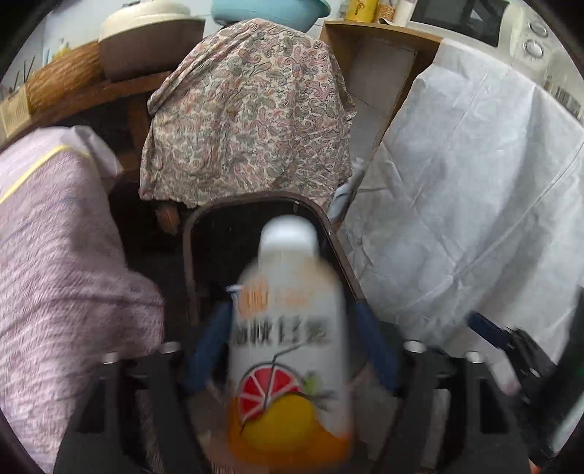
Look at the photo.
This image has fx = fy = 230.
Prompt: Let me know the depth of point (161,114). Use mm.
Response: 387 mm

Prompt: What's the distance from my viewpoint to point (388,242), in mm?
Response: 441 mm

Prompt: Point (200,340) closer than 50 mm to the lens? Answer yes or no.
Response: no

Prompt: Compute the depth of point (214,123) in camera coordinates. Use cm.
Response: 43.5 cm

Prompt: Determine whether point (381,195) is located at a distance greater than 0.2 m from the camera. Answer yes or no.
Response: yes

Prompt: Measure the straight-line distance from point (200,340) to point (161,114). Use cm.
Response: 53.1 cm

